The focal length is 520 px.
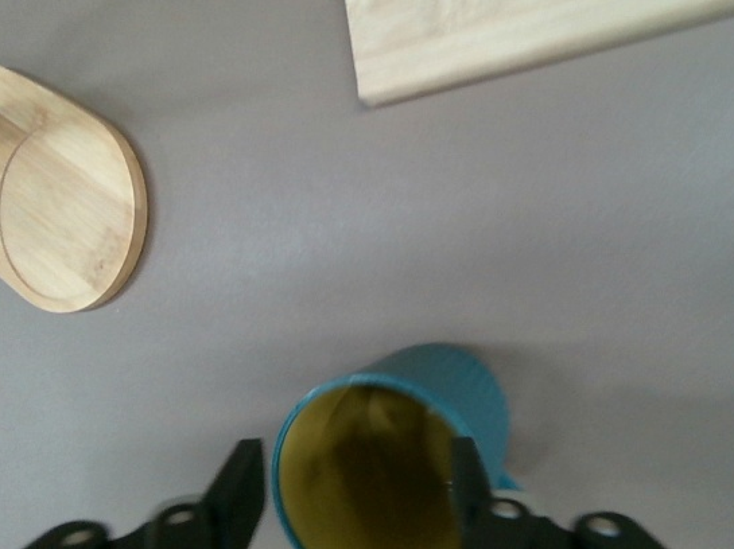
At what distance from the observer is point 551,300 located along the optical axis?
25.8 centimetres

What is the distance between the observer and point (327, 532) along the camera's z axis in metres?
0.20

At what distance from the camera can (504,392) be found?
0.873 ft

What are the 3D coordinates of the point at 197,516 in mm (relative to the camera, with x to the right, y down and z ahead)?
(-37, 53, 115)

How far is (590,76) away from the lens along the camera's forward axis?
24.6 cm

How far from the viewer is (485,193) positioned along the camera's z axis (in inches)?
10.57

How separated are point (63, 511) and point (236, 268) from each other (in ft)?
0.78

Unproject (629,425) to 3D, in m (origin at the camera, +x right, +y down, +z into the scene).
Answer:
(0.126, 0.073, 0.244)

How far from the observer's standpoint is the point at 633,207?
0.792 feet

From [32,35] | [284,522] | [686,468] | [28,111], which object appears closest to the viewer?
[284,522]

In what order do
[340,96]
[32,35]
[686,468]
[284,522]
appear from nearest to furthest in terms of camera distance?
[284,522]
[686,468]
[340,96]
[32,35]

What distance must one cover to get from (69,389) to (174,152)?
0.19 m

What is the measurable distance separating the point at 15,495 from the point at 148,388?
0.16 meters

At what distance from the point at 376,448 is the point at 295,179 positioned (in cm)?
15.9

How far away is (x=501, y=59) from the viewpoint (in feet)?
0.82

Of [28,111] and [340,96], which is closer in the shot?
[340,96]

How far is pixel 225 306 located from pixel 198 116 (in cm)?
12.1

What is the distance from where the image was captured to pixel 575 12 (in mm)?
236

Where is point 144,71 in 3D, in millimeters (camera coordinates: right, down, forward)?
(-147, -134, 348)

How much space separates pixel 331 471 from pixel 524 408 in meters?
0.10

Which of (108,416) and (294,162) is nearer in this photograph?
(294,162)

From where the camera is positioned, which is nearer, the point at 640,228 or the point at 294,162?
the point at 640,228

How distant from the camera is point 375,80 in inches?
10.92
